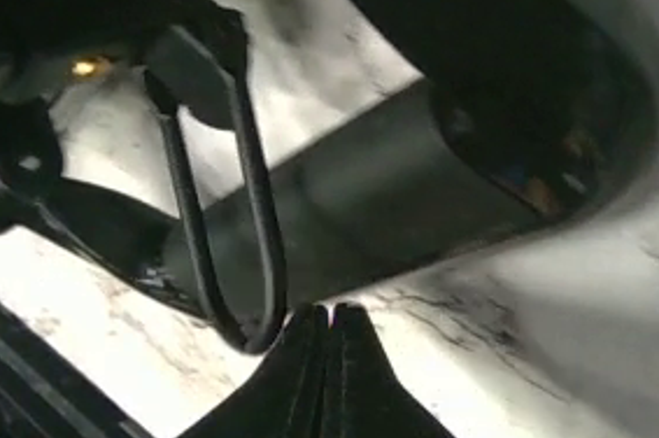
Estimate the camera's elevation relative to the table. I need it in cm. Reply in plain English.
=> The camera is at 9.5 centimetres.
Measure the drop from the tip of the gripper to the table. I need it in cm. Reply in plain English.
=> I'd estimate 1.8 centimetres.
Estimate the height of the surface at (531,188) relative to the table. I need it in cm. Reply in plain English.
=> Its height is 1.8 centimetres.
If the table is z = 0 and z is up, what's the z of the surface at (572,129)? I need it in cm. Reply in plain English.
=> It's 1.9 centimetres up.
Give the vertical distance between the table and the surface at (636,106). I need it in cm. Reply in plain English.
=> Its height is 1.6 centimetres.
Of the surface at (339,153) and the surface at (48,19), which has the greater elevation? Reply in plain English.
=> The surface at (48,19) is higher.
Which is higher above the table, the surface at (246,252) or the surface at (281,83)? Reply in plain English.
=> The surface at (246,252) is higher.
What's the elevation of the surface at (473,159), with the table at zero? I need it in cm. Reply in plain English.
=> Its height is 2.1 centimetres.
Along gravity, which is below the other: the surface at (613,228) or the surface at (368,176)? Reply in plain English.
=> It's the surface at (613,228).
